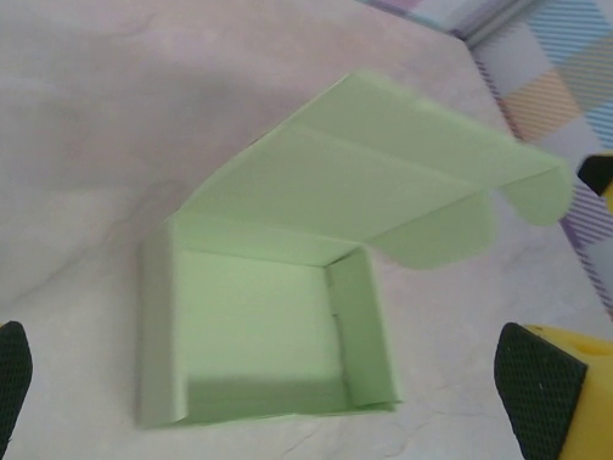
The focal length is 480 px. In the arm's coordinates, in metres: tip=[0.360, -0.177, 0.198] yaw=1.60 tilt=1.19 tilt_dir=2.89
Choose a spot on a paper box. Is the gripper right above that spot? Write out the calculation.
Paper box: at (263, 326)
Spot straight below the gripper: (35, 448)
Offset right in the picture ≈ 0.119 m
Offset up in the picture ≈ 0.077 m
Picture right, in the arm's axes = (cos(yaw), sin(yaw)) = (cos(1.60), sin(1.60)) = (-0.029, 1.000)
Picture up, in the arm's axes = (-sin(yaw), cos(yaw)) = (-1.000, -0.029)
Move = offset right × picture right + offset up × picture up = 0.119 × (-0.029, 1.000) + 0.077 × (-1.000, -0.029) = (-0.080, 0.117) m
Goal = tip + move = (0.360, -0.177) + (-0.080, 0.117) = (0.280, -0.060) m
Length of the move = √((-0.080)² + 0.117²) = 0.142 m
Lined up (within 0.02 m)? 0.142 ≥ 0.02, so no
